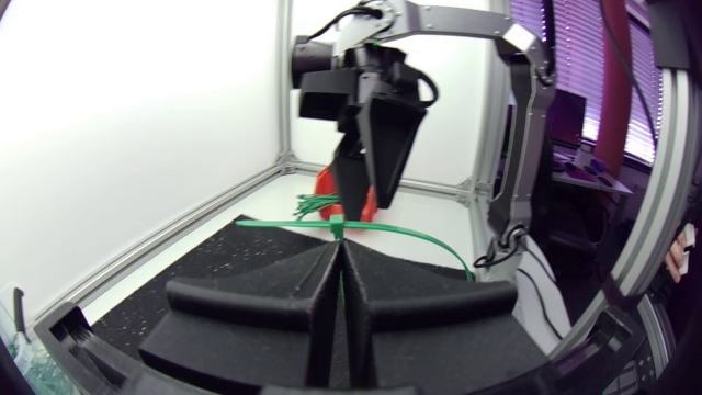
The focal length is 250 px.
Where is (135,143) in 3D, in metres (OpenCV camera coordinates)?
(-0.465, -0.081, 0.418)

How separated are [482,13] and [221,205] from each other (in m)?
0.758

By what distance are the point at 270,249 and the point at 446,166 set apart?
60.3cm

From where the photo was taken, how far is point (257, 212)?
67.3 centimetres

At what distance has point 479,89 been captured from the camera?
0.646 meters

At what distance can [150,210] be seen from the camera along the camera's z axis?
0.480m

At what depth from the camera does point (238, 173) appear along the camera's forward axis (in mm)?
779

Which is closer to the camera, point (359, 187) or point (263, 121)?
point (359, 187)

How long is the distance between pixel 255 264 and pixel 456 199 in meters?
0.632

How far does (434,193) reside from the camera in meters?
0.784

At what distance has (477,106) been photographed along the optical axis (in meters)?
0.669

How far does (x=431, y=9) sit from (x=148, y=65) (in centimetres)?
57.6

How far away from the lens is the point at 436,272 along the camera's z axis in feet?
1.433

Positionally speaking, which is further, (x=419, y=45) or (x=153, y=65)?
(x=419, y=45)

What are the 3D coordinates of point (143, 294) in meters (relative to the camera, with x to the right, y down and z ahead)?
(-0.381, 0.223, 0.326)

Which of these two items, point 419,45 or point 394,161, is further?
point 419,45

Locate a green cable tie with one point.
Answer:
(337,226)

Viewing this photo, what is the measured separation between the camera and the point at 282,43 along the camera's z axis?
31.43 inches
